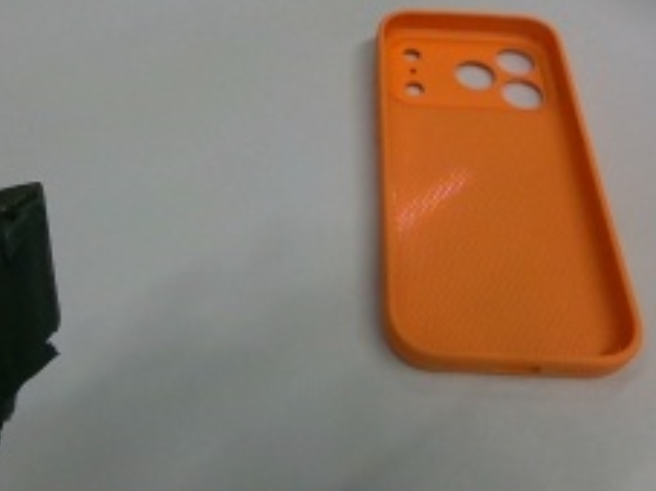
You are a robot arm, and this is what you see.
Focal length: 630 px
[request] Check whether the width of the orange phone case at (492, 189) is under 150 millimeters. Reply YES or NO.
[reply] YES
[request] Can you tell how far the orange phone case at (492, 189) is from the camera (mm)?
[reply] The estimated depth of the orange phone case at (492, 189) from the camera is 221 millimeters.
